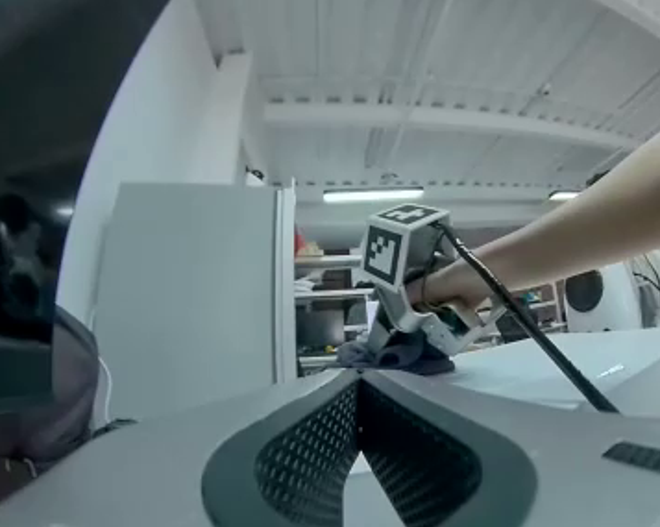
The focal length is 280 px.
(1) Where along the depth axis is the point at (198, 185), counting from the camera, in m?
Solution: About 0.777 m
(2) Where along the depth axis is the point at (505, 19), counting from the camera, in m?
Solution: About 1.281 m
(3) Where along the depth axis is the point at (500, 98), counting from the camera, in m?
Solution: About 2.086 m
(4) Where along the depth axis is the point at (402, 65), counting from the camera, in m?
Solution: About 1.810 m
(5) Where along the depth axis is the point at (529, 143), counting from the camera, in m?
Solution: About 2.704 m
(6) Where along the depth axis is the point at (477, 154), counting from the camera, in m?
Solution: About 3.014 m
